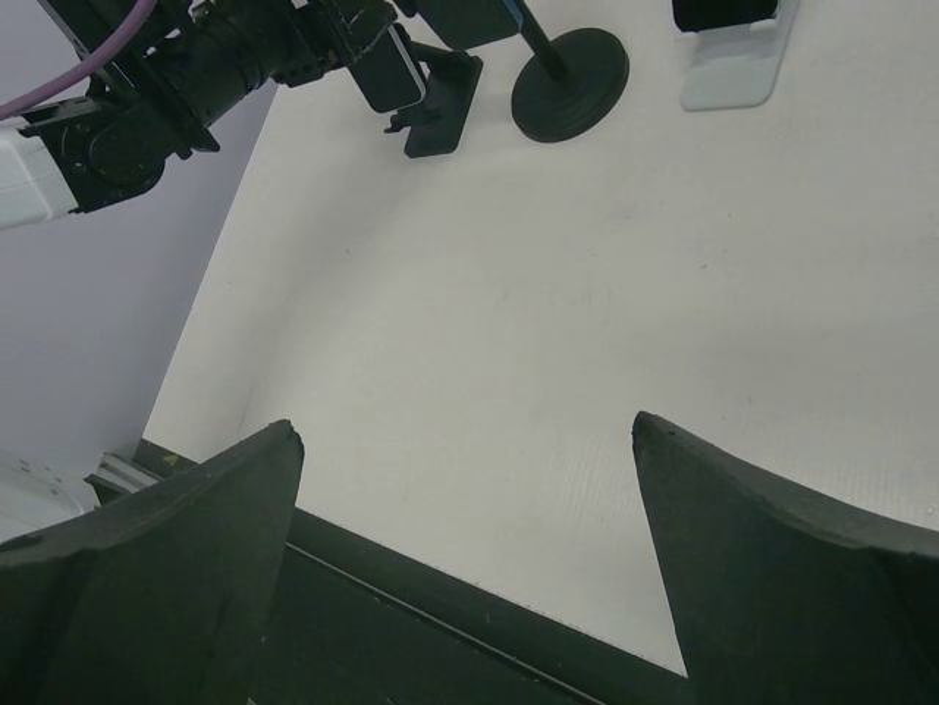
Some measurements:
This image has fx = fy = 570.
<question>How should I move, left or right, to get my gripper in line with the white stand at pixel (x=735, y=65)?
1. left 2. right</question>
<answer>2. right</answer>
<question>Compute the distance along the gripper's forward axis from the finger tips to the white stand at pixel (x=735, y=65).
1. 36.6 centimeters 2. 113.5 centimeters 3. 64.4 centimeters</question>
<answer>1. 36.6 centimeters</answer>
